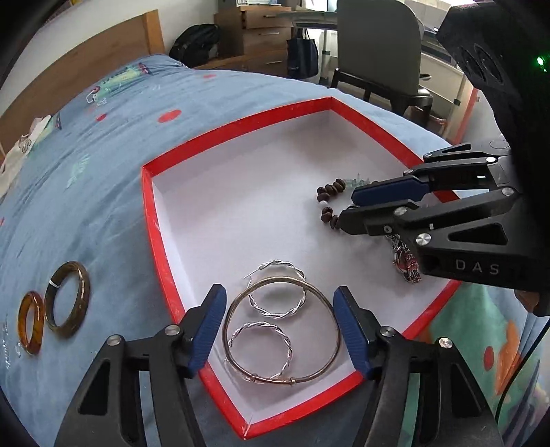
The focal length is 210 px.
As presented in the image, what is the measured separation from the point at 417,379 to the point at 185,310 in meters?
0.150

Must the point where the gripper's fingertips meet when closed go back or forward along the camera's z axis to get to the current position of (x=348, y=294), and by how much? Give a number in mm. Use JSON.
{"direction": "back", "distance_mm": 26}

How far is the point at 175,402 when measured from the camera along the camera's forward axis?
40mm

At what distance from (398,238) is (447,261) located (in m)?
0.077

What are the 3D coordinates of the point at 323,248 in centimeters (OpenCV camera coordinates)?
(3.1, 1.0, 14.5)

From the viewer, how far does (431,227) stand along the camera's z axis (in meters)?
0.079

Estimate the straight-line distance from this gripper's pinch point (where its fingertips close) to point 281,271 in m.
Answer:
0.012

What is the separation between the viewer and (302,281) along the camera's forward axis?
129mm

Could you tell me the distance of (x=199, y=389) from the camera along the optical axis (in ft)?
0.290

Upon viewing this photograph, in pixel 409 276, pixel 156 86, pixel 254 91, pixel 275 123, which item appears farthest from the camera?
pixel 156 86

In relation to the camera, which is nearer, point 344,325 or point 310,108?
point 344,325

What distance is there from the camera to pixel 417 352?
0.061m

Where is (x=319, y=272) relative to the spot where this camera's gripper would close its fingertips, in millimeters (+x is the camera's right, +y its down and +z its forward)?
(27, -10, 5)

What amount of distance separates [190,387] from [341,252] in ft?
0.427

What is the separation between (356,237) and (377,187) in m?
0.040

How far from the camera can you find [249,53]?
42.88 inches

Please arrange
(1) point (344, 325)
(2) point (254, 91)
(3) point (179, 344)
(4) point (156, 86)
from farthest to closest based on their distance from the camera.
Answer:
1. (4) point (156, 86)
2. (2) point (254, 91)
3. (1) point (344, 325)
4. (3) point (179, 344)

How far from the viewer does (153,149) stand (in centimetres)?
22.6

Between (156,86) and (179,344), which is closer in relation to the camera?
(179,344)

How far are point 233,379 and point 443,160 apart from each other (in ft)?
0.644

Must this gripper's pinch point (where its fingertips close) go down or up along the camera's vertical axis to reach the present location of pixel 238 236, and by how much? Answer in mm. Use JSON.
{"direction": "up", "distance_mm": 33}

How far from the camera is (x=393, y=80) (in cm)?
60.9

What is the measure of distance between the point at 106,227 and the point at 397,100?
38.78 inches

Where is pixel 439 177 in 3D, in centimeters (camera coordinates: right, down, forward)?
(10.6, -3.8, 10.7)

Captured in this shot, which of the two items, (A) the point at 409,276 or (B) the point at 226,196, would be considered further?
(B) the point at 226,196

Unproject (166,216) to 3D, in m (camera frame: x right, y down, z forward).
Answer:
(-0.095, -0.015, 0.160)

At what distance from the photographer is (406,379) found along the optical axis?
1.84 inches
